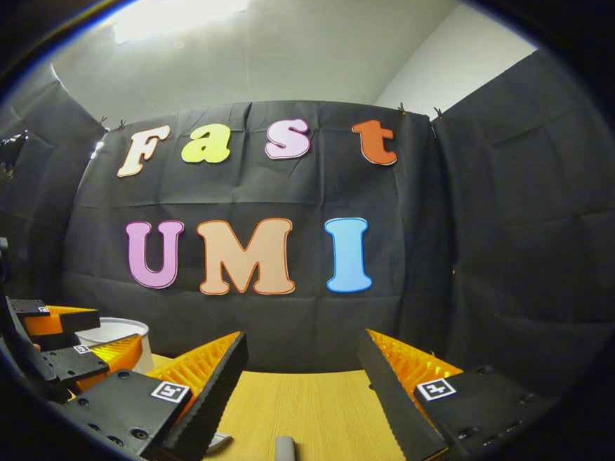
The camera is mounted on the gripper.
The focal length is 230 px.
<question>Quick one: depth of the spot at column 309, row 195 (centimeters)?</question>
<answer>70.3 centimeters.</answer>
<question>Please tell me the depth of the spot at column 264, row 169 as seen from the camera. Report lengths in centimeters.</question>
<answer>71.6 centimeters.</answer>
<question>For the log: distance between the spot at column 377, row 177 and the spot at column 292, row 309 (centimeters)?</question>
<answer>54.7 centimeters.</answer>
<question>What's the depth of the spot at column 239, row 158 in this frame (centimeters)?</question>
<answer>72.0 centimeters.</answer>
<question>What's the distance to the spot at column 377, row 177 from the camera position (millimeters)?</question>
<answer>738 millimeters.</answer>
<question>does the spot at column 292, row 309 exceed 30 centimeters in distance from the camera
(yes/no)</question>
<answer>Yes.</answer>
